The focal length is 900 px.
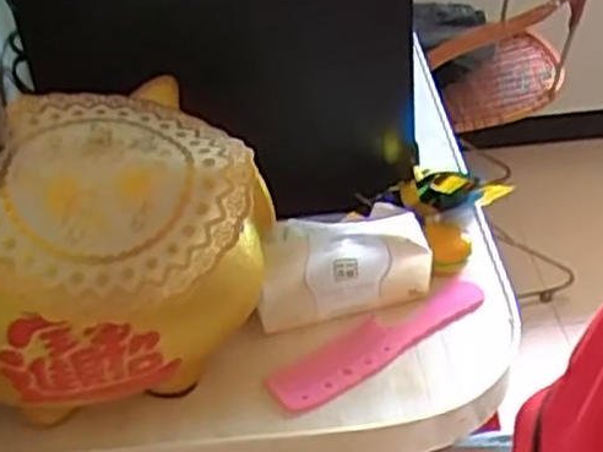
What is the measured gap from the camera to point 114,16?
3.357 ft

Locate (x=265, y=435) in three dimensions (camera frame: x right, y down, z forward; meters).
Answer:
(-0.026, 0.150, 0.647)

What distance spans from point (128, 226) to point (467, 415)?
0.942ft

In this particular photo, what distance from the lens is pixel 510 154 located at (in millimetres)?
2230

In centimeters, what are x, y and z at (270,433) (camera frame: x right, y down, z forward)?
(-2.3, 14.8, 64.8)

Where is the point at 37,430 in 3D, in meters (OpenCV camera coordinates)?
(-0.189, 0.147, 0.640)

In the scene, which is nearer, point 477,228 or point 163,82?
point 163,82

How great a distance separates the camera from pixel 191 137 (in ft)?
1.990

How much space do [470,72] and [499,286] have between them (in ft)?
3.292

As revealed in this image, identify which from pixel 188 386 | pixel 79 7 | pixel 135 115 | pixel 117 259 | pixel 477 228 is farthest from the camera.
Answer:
pixel 79 7

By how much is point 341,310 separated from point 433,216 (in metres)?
0.129

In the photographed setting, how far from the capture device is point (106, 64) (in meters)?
1.143

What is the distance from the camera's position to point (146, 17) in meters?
1.028

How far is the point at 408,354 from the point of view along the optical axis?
2.310ft

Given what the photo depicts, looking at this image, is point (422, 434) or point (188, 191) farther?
point (422, 434)

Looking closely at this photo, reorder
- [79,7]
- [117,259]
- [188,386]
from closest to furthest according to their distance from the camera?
[117,259] < [188,386] < [79,7]

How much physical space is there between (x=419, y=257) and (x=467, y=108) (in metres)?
1.054

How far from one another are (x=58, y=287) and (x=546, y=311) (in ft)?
4.887

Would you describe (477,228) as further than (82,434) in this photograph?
Yes

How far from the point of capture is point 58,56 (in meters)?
1.121

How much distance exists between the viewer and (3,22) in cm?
84.4

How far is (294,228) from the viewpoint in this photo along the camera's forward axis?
0.726 metres

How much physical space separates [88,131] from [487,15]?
1504 mm
